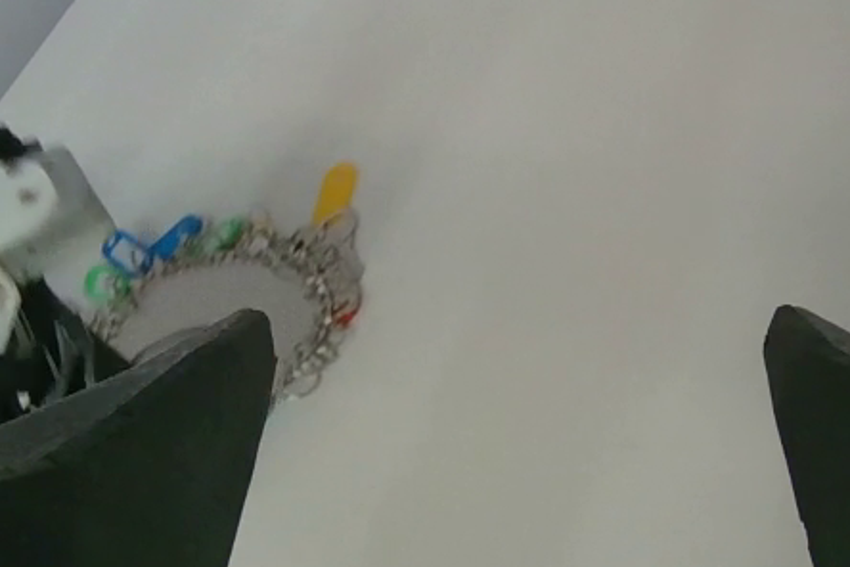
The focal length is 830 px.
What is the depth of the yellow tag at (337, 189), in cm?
53.5
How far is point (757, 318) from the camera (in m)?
0.360
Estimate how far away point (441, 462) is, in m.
0.386
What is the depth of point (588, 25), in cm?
49.1
